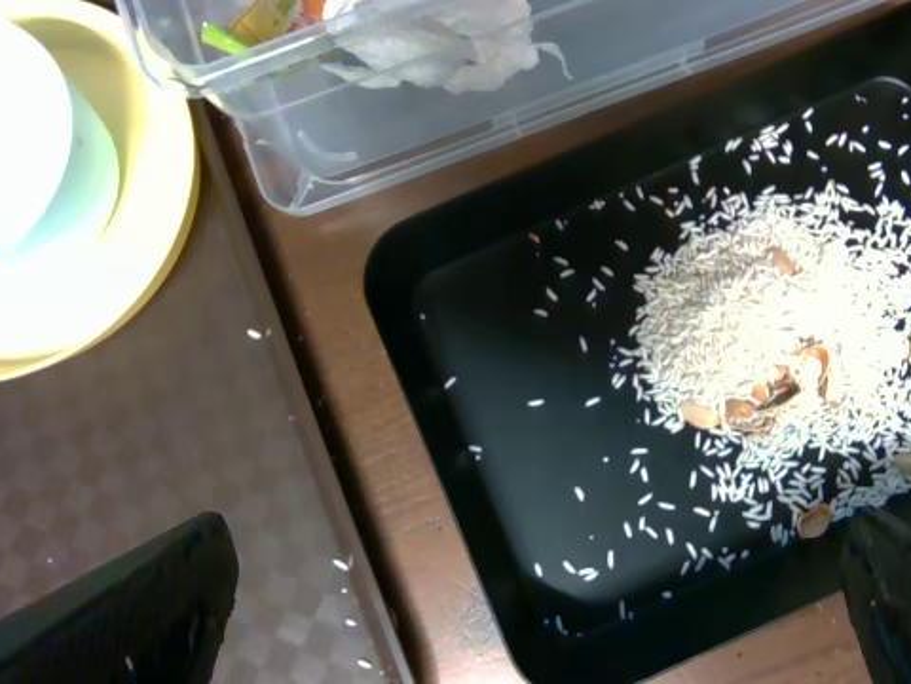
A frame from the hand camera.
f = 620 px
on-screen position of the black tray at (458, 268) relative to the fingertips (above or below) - above
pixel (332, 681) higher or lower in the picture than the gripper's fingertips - lower
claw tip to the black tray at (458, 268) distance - 19.3 centimeters
